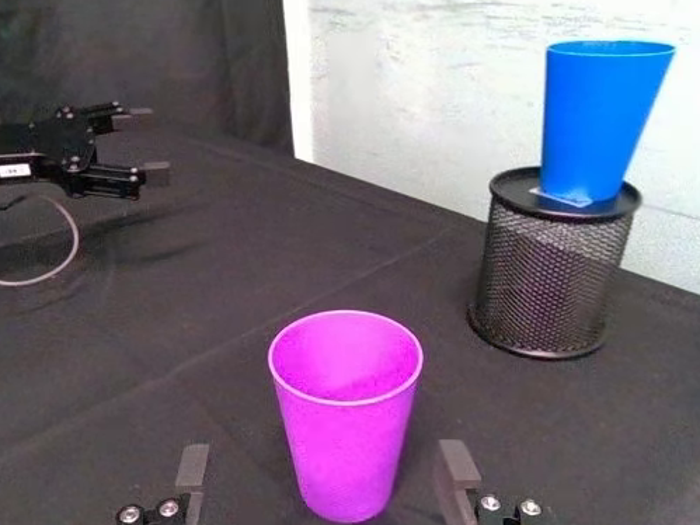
The true width of the purple cup seen at (347, 416) is six centimetres.
The estimated length of the purple cup seen at (347, 416) is nine centimetres.
The distance from the blue cup seen at (602, 115) to the purple cup seen at (347, 416) is twenty-two centimetres.
From the lens, the purple cup seen at (347, 416) is about twenty-one centimetres away.
